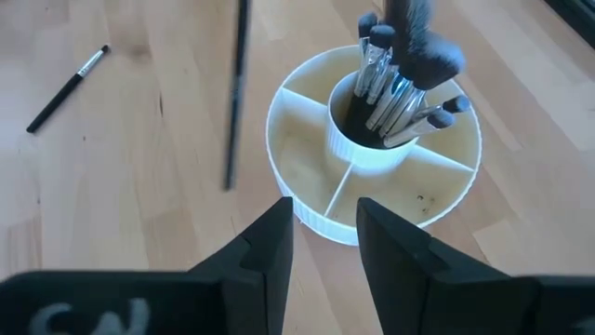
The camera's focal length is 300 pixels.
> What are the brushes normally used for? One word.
Makeup
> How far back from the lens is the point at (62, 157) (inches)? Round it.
14 in
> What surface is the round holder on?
A light wooden surface
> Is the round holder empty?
No, it has brushes in its center cup.
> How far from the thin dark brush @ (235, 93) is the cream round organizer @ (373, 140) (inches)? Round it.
8 in
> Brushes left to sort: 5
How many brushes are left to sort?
There are 5 brushes left to sort.
